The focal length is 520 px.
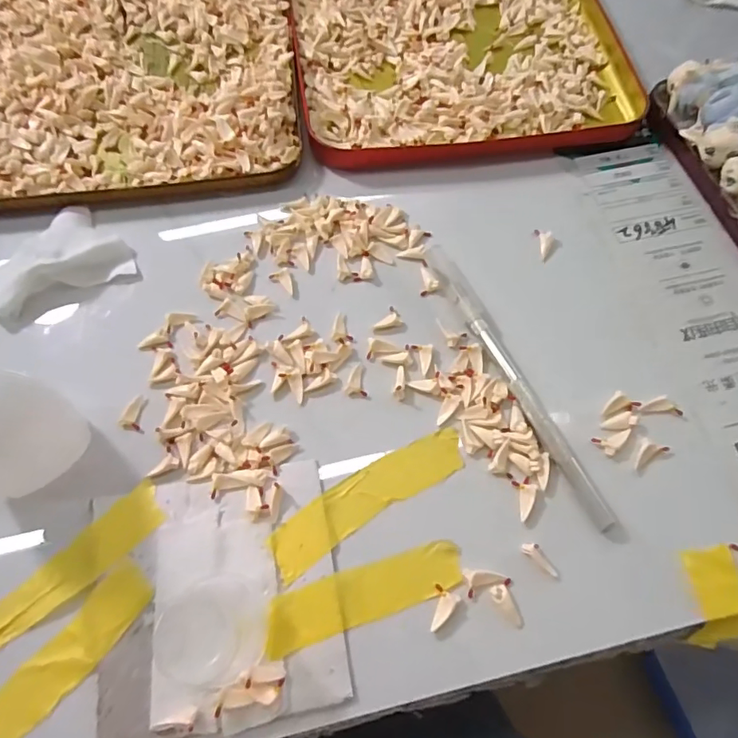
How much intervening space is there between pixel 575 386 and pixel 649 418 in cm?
3.3

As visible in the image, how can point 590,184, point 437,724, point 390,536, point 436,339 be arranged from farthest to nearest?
point 437,724 > point 590,184 > point 436,339 > point 390,536

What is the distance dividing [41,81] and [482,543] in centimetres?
35.1

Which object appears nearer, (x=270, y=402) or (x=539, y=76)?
(x=270, y=402)

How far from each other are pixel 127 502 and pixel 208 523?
0.037 m

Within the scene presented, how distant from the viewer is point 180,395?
0.238 m

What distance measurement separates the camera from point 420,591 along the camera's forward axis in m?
0.214

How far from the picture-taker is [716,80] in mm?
302

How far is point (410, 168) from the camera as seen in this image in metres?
0.299

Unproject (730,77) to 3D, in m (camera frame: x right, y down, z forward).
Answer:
(0.205, -0.166, 0.301)

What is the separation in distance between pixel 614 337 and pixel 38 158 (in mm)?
319

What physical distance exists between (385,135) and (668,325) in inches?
7.22

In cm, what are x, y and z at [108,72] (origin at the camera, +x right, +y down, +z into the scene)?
(-16.3, -18.5, 30.9)

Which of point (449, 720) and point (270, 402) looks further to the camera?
point (449, 720)

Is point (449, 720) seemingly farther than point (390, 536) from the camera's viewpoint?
Yes

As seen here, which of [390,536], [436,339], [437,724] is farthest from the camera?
[437,724]

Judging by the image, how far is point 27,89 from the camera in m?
0.291

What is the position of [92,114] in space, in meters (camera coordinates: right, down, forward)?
(-0.168, -0.155, 0.301)

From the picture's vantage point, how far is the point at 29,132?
278 mm

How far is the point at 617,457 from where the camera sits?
0.237 meters

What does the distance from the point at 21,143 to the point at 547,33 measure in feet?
1.093

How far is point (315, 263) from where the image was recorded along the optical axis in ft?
0.886

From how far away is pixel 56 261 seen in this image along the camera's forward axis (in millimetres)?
256
